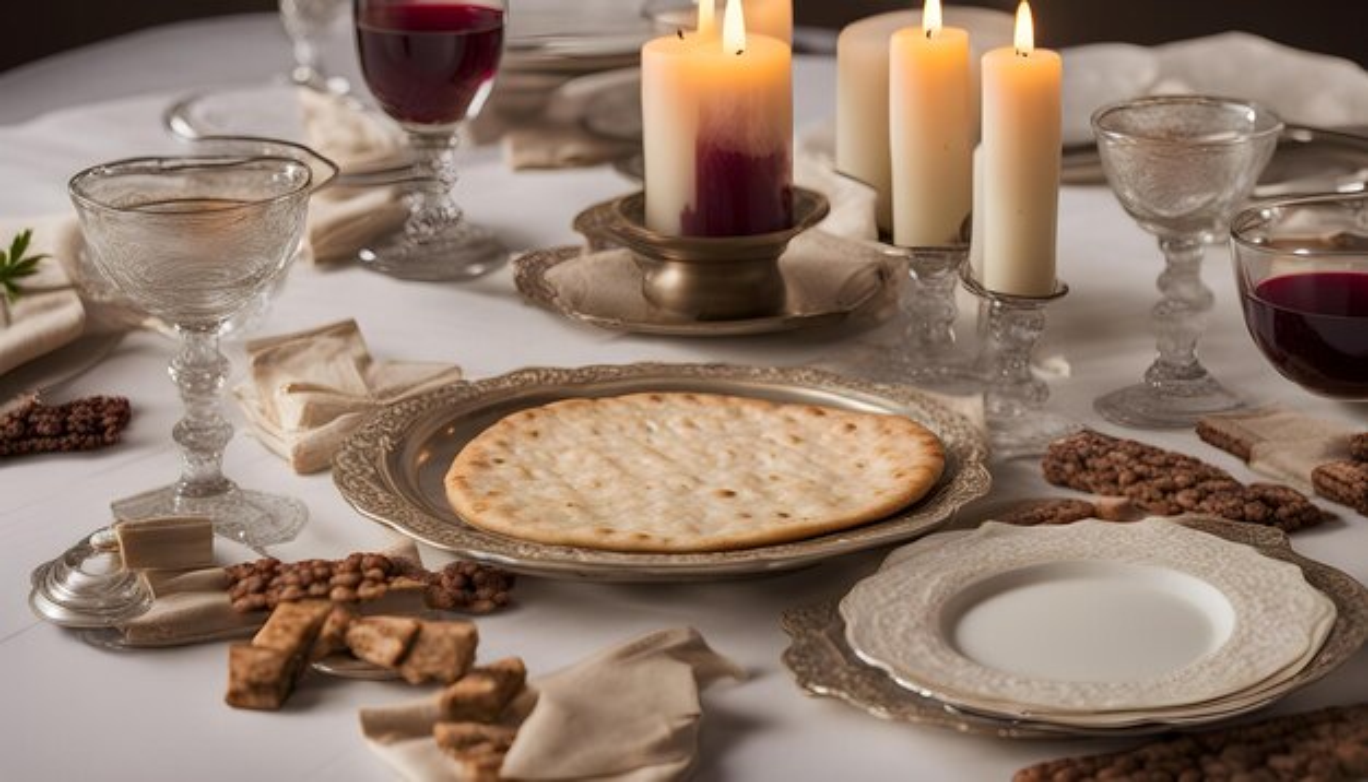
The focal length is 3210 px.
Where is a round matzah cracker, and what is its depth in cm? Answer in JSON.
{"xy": [687, 472], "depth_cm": 143.1}
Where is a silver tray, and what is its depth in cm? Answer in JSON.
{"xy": [464, 411], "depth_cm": 151.6}
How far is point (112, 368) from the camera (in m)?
1.675
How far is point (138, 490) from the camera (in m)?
1.512
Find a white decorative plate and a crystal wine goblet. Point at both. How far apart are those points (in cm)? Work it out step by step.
White decorative plate: at (1087, 617), depth ≈ 130.8 cm
Crystal wine goblet: at (199, 289), depth ≈ 143.5 cm
Offset in the image plane ≈ 40.5 cm
Depth offset = 143.5 − 130.8 = 12.7 cm
Straight-line distance = √(offset in the image plane² + depth offset²) = √(40.5² + 12.7²) = 42.4 cm
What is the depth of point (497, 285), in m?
1.820
